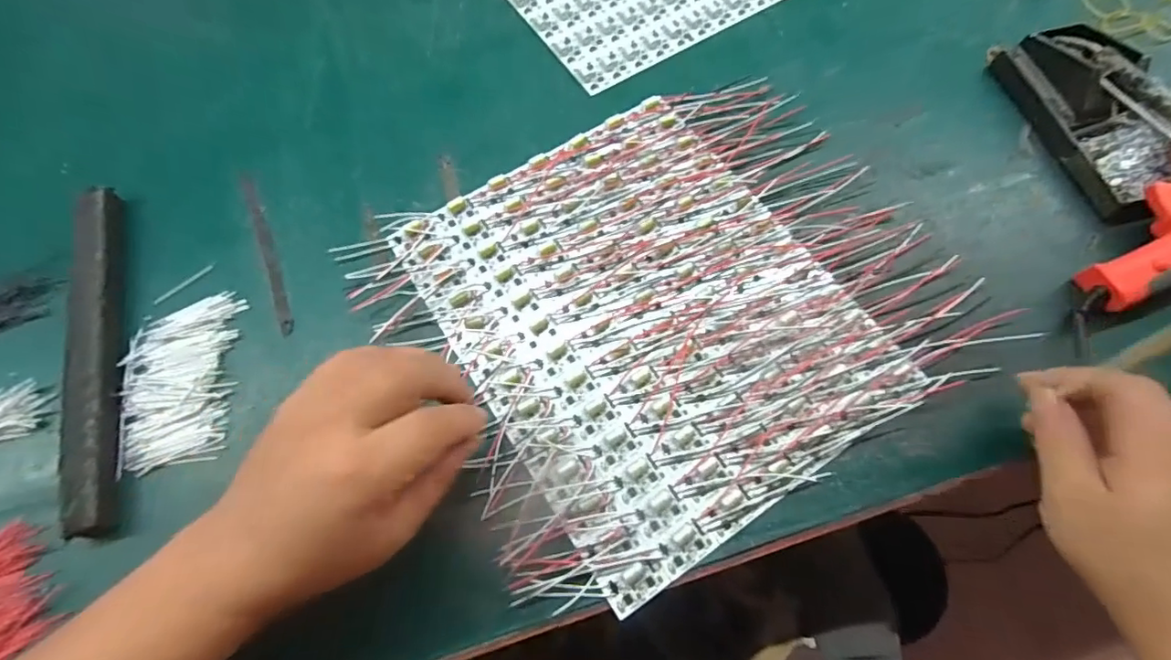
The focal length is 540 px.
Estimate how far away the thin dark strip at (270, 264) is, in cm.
37.8
